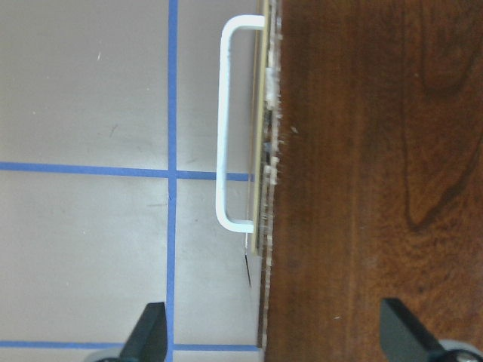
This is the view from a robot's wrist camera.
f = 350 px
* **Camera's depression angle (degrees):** 78
